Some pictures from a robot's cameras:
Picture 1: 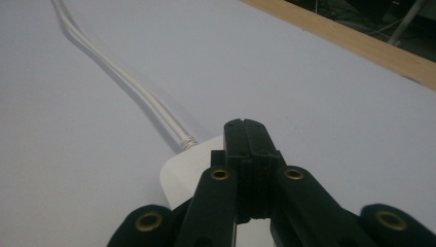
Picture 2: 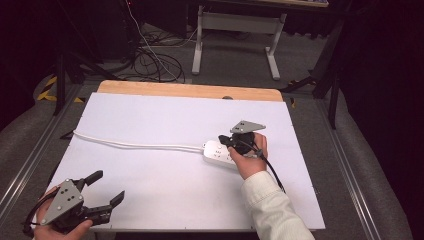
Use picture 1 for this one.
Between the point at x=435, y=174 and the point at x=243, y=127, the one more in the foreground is the point at x=243, y=127.
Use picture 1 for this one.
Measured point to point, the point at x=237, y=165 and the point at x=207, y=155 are 9.4 centimetres apart.
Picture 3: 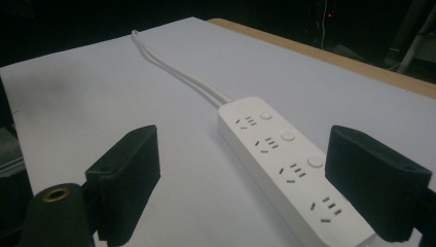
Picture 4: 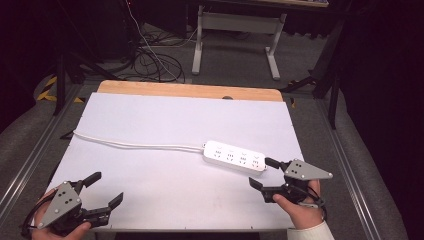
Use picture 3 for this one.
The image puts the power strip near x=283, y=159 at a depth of 22.5 centimetres.
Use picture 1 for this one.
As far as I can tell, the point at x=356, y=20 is 169.6 centimetres from the camera.
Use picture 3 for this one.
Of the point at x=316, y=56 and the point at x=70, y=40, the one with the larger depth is the point at x=70, y=40.
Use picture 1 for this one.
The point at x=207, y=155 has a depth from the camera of 16.8 centimetres.
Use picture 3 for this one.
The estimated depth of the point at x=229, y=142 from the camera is 27.6 centimetres.
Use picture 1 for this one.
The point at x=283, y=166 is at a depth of 7.7 centimetres.
